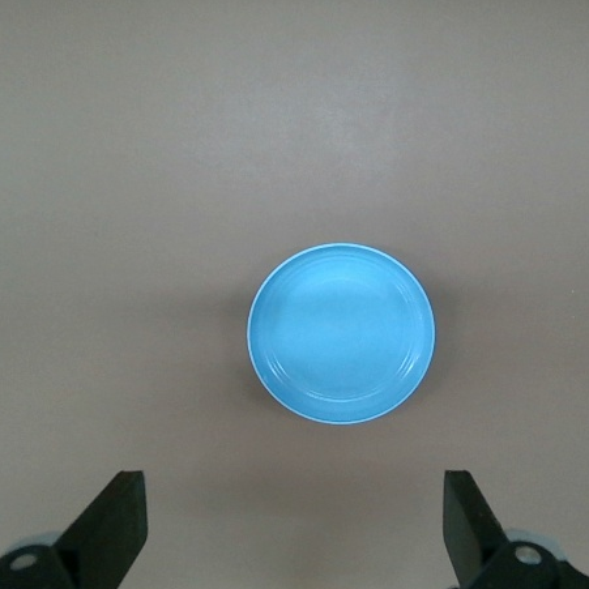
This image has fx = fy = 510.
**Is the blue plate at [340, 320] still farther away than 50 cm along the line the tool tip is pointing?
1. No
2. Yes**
1.

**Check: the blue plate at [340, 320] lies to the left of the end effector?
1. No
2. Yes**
1.

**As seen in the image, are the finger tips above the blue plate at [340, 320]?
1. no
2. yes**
1.

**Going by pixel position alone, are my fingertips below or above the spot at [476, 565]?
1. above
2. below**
1.

